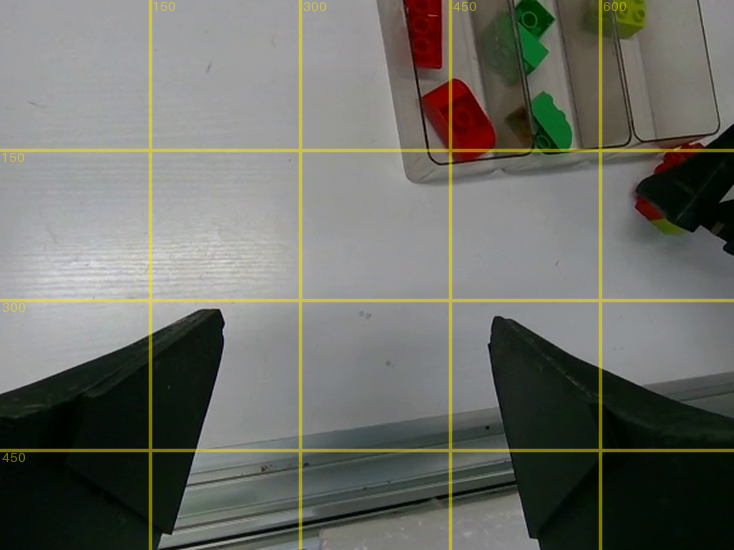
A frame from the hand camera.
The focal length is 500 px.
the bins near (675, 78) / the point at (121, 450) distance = 0.49 metres.
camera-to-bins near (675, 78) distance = 0.41 metres.
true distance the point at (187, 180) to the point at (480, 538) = 0.34 metres.
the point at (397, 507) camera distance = 0.37 metres.
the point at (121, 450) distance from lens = 0.09 metres.
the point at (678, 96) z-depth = 0.41 metres.
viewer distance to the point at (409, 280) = 0.38 metres.
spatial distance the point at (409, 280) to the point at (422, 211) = 0.05 metres.
